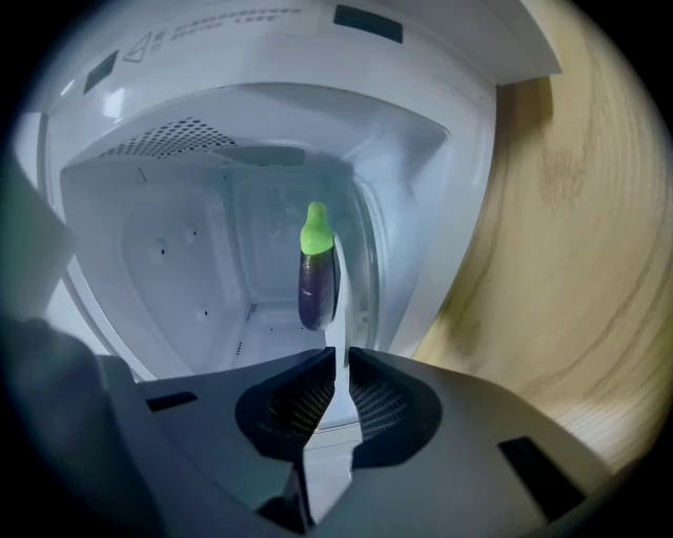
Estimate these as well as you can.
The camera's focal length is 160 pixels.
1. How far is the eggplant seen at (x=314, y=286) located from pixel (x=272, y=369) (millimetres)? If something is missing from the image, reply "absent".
62 millimetres.
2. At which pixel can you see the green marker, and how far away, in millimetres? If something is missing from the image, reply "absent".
absent
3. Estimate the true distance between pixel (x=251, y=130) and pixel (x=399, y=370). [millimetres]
147 millimetres.
